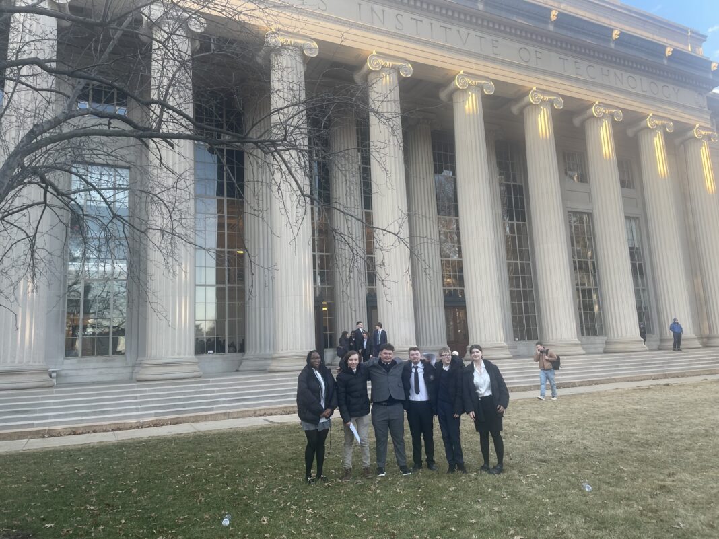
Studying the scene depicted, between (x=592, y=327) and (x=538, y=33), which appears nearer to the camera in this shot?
(x=538, y=33)

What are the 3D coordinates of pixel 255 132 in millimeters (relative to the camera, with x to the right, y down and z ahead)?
(-3682, -4838, 18594)

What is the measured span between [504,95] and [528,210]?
7563 millimetres

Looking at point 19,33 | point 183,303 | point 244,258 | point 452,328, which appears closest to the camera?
point 19,33

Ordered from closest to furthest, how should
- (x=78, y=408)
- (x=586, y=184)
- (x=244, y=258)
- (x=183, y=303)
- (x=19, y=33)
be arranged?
(x=19, y=33), (x=78, y=408), (x=183, y=303), (x=244, y=258), (x=586, y=184)

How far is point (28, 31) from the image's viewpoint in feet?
30.3

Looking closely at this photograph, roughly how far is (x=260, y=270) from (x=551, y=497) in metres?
16.3

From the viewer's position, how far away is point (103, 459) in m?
8.73

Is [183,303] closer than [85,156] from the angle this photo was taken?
No

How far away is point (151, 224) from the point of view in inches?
503

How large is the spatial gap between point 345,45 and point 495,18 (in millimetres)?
7559

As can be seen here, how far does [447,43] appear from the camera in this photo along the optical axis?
71.5 feet

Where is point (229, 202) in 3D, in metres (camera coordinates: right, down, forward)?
(-5.46, -2.81, 22.11)

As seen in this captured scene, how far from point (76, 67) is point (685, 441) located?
11.3 m

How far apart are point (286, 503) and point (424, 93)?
2204 centimetres

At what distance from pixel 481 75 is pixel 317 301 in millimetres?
11970

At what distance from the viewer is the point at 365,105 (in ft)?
22.8

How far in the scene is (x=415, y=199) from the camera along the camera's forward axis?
83.4 feet

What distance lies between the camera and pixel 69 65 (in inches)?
289

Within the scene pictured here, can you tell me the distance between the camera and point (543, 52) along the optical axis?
24.2 metres

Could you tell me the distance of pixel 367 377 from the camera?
7391mm

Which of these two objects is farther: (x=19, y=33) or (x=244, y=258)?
(x=244, y=258)

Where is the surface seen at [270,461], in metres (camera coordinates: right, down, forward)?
(-1.38, 3.00, 8.18)
